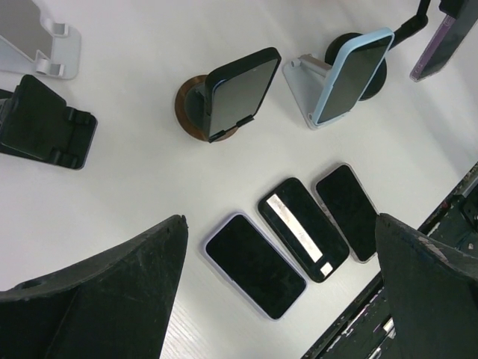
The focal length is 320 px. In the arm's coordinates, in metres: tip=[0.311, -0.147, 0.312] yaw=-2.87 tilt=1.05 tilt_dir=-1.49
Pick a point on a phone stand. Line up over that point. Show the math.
Phone stand: at (22, 125)
Where the gripper would land: (213, 224)
Offset right in the picture ≈ -0.185 m
Offset up in the picture ≈ 0.091 m
Picture right, in the arm's axes = (cos(yaw), sin(yaw)) = (cos(-2.87), sin(-2.87)) = (-0.963, -0.268)
Picture up, in the arm's axes = (-sin(yaw), cos(yaw)) = (0.268, -0.963)
Move = offset right × picture right + offset up × picture up = -0.185 × (-0.963, -0.268) + 0.091 × (0.268, -0.963) = (0.203, -0.038) m
Goal = tip + move = (0.311, -0.147) + (0.203, -0.038) = (0.514, -0.185) m
Distance to move = √(0.203² + (-0.038)²) = 0.207 m
Lined up already (within 0.02 m)? 0.207 ≥ 0.02, so no
